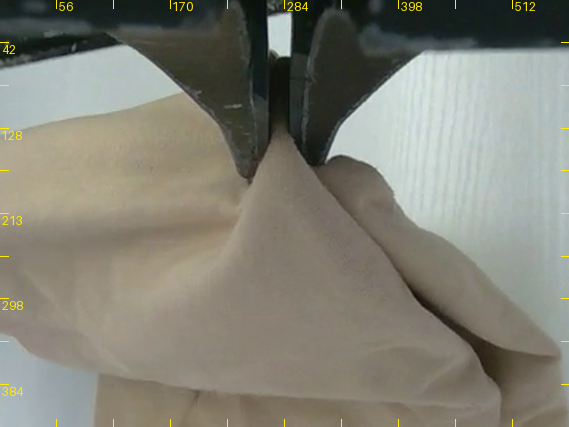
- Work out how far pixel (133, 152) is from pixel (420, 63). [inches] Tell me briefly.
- They're about 7.4 inches apart.
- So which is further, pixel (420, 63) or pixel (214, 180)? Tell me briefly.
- The more distant is pixel (420, 63).
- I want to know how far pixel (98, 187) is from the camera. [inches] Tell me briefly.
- Depth: 6.9 inches.
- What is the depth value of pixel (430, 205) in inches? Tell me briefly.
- 11.9 inches.
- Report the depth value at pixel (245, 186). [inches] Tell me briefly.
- 5.9 inches or so.
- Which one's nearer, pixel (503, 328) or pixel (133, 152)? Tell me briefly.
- Pixel (133, 152) is in front.
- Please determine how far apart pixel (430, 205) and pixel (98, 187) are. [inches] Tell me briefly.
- Roughly 6.9 inches.
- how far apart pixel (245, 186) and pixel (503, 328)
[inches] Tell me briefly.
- I get 5.5 inches.
